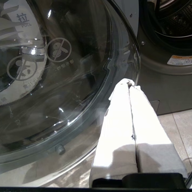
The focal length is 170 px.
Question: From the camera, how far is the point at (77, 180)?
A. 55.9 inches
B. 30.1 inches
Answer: B.

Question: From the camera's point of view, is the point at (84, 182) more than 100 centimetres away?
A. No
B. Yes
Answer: A.

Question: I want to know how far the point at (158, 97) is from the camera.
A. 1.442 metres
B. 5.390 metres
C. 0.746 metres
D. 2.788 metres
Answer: C.

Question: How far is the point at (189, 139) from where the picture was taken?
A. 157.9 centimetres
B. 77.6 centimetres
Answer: B.

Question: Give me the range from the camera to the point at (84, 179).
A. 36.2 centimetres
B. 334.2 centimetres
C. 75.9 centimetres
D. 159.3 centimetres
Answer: C.

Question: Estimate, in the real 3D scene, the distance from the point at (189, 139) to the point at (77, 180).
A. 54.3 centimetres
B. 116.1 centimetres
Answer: A.

